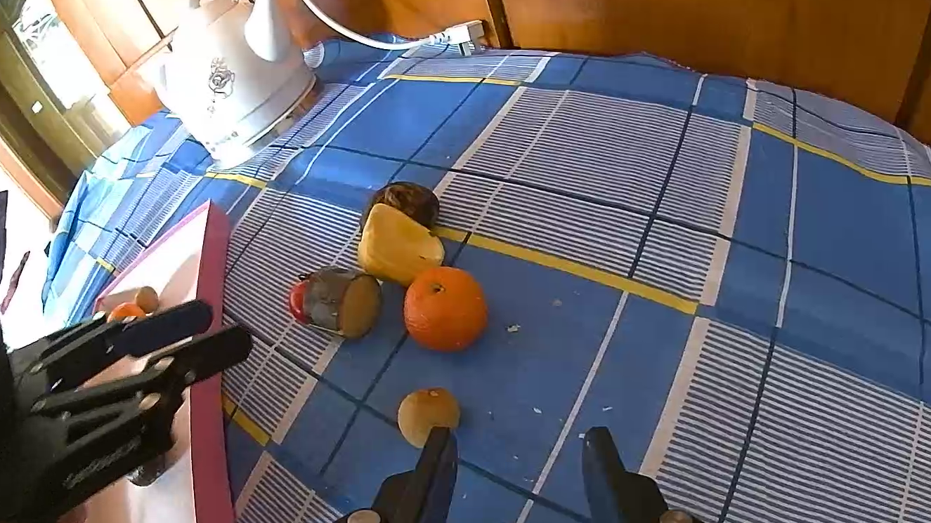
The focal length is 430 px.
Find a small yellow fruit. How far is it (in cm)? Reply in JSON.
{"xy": [428, 408], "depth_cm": 17.4}
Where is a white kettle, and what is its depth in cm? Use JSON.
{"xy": [232, 75], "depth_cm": 28.7}
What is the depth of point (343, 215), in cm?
27.1
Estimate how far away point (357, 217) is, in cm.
26.7
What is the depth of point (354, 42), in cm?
42.6
